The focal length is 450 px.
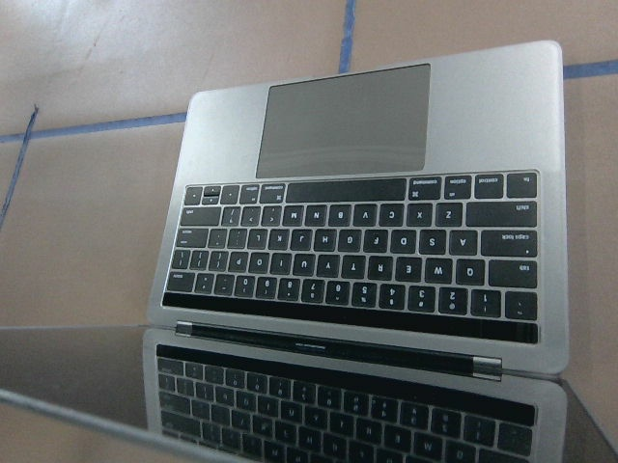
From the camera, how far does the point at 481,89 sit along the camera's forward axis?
1.008 ft

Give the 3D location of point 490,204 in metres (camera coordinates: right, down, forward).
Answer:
(0.114, -0.016, 0.283)

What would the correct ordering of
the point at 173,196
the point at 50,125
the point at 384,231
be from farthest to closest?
the point at 50,125 → the point at 173,196 → the point at 384,231

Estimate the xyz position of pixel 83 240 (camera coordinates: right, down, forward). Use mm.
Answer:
(-224, 11, 442)

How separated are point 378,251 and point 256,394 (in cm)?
12.8

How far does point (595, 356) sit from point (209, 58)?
402 millimetres

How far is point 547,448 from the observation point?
175 millimetres

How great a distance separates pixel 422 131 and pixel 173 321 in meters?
0.242

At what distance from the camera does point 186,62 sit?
45.3 cm

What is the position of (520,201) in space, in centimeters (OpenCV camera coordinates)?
(13.1, -1.8, 27.7)

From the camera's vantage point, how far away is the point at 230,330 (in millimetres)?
336

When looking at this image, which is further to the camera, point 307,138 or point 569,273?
point 307,138

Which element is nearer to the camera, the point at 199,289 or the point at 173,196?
the point at 199,289

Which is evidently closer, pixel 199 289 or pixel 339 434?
pixel 339 434

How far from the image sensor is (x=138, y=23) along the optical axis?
504mm

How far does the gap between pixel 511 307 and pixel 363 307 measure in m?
0.090

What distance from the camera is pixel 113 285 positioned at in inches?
16.10

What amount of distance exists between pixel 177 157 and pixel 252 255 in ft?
0.460

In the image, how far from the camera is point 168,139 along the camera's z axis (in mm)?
432

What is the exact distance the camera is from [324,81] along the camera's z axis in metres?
0.364

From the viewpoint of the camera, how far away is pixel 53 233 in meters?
0.463

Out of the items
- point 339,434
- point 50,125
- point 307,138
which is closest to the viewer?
point 339,434

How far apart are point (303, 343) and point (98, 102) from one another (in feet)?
1.206
